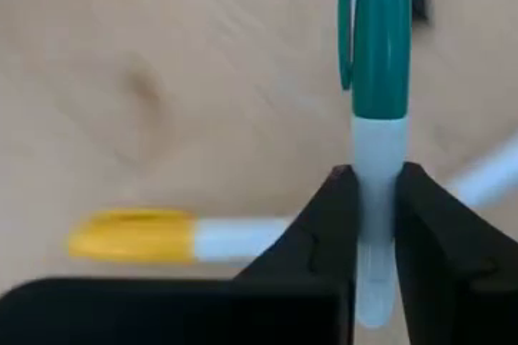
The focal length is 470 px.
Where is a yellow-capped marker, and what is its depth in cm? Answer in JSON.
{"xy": [128, 235], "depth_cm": 13.9}
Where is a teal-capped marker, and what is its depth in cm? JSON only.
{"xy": [375, 23], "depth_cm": 9.1}
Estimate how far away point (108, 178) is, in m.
0.151
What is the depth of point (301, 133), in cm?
15.2
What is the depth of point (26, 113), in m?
0.155
